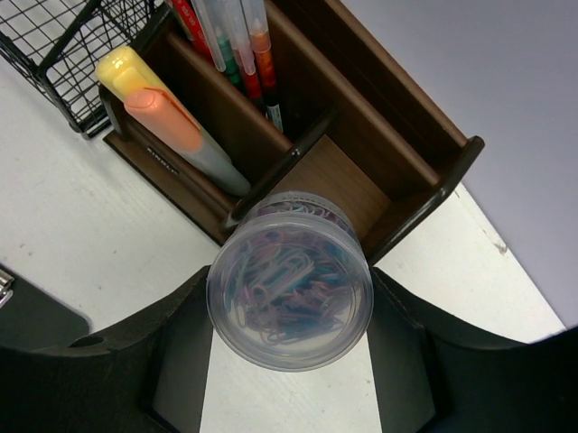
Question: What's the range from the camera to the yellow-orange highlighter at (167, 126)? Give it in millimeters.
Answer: 186 mm

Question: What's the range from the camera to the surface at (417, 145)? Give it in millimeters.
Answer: 230 mm

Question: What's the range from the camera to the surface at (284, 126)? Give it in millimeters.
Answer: 261 mm

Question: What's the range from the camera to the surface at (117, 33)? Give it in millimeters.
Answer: 281 mm

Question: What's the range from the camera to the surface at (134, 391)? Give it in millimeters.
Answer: 68 mm

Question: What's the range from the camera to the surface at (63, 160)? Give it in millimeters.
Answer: 265 mm

